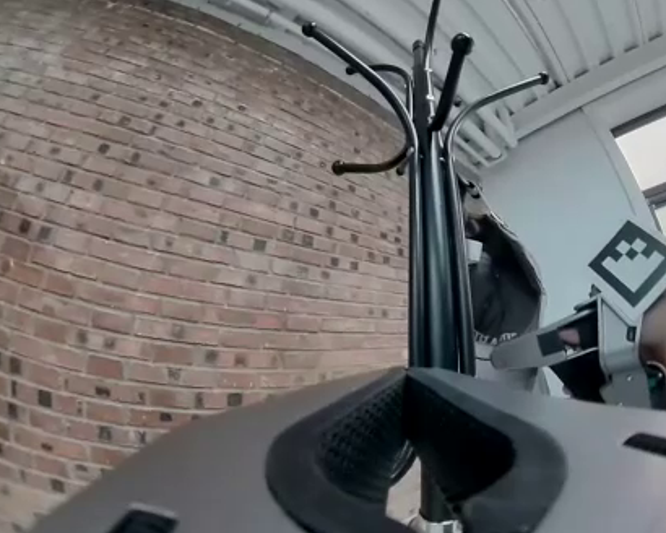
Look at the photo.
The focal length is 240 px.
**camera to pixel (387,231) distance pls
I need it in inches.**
44.0 inches.

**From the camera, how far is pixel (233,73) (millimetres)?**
904 millimetres.

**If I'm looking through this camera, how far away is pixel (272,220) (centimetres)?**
87.0 centimetres.

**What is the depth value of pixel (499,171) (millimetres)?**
1694 millimetres.

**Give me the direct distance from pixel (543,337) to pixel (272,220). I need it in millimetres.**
843 millimetres.

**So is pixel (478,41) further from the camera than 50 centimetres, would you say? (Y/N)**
Y.

